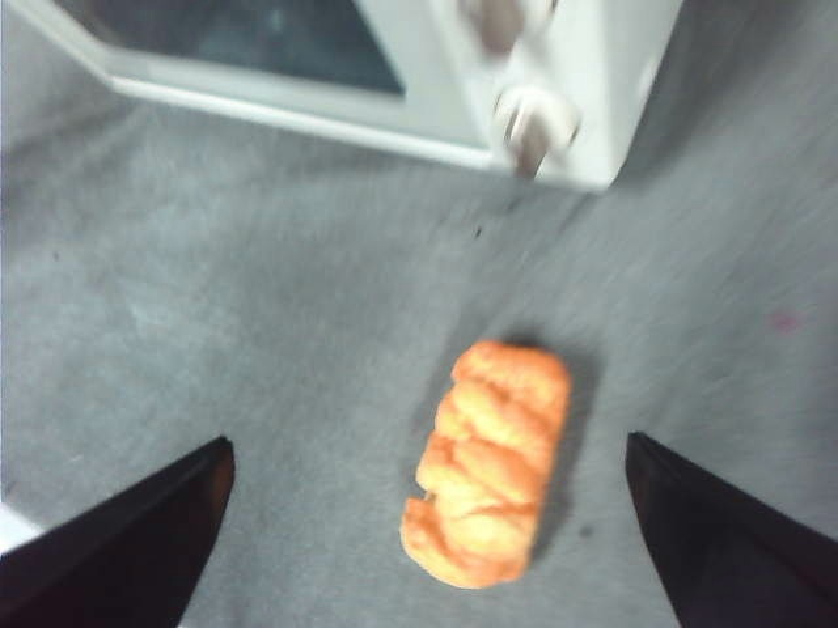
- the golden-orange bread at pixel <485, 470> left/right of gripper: Right
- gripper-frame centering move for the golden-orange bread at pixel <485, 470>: 0.9 in right, 3.2 in down
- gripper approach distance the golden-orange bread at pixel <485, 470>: 4.2 in
